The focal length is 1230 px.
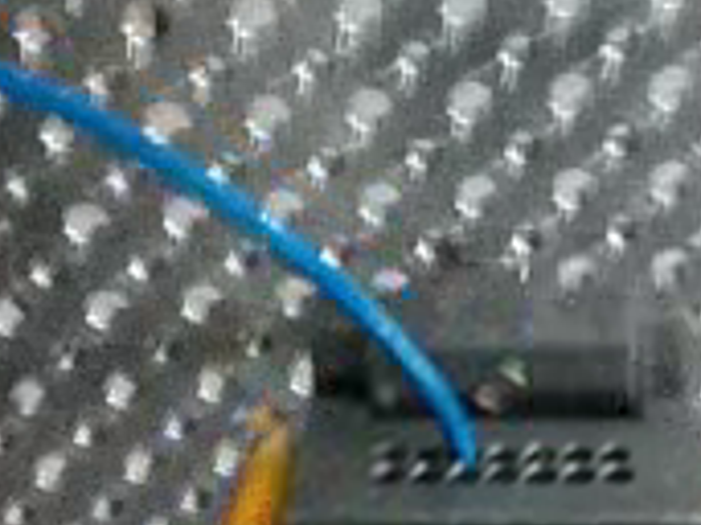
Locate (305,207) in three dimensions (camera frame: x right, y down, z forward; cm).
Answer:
(-0.9, -1.1, 25.5)

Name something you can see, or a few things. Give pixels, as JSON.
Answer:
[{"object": "black connector", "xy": [498, 465]}, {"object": "thin blue cable", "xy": [26, 92]}]

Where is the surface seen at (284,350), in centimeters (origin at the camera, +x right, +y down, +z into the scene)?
(-1.4, 1.9, 27.0)

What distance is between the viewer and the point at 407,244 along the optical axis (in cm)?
25.7

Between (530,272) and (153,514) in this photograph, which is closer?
(530,272)

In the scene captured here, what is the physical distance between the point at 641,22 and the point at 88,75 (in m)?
0.11

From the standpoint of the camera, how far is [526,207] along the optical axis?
252 mm

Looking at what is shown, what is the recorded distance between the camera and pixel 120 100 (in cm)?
24.9

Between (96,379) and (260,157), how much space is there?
64 millimetres

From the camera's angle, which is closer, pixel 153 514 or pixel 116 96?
pixel 116 96

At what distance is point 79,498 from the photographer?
0.29 m

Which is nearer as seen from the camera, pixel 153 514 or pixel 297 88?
pixel 297 88

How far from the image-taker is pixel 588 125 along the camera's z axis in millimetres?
243

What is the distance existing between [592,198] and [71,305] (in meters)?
0.11

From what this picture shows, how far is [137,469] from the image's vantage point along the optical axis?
0.943ft

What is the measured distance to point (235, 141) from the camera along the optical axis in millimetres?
250

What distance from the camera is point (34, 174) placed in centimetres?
25.6

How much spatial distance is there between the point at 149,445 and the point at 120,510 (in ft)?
0.07
